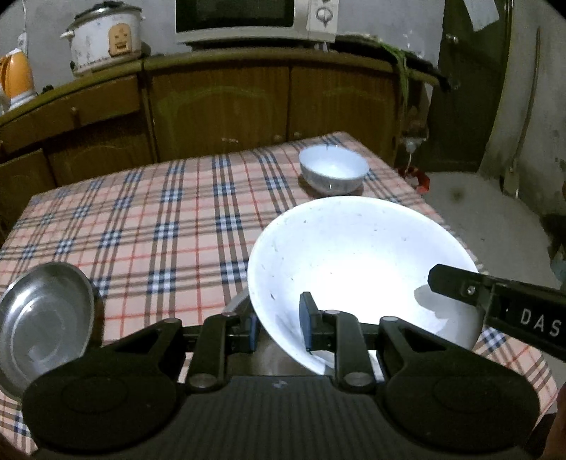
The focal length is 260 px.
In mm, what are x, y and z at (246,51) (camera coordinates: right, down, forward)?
(-90, -476, 532)

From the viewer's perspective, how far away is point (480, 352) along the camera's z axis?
242mm

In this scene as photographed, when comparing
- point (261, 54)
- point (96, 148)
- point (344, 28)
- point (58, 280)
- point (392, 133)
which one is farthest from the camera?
point (344, 28)

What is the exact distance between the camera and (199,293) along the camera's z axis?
30.5cm

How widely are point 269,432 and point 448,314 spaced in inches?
6.31

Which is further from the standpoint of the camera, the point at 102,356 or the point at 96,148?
the point at 96,148

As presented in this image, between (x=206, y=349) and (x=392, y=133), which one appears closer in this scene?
(x=206, y=349)

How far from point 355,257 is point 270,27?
2.305 feet

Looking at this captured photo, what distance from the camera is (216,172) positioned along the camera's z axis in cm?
51.7

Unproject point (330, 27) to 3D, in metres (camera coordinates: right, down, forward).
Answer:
(0.139, -0.622, 0.569)

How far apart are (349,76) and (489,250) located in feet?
3.746

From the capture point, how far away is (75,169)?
0.607 m

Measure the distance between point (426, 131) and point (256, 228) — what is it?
38.06 inches

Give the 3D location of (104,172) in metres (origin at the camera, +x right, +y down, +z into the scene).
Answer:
(-0.534, -0.210, 0.647)

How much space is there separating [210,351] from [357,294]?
144 millimetres

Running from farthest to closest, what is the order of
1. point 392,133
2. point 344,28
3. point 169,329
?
point 344,28 > point 392,133 > point 169,329

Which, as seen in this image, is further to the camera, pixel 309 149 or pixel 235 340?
pixel 309 149

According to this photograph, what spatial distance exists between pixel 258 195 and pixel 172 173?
20.3cm

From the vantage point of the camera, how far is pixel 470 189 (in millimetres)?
1548

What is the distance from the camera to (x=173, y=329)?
8.8cm

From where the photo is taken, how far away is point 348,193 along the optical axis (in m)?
0.484

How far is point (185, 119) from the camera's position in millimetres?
620

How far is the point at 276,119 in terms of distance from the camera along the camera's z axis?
679 millimetres
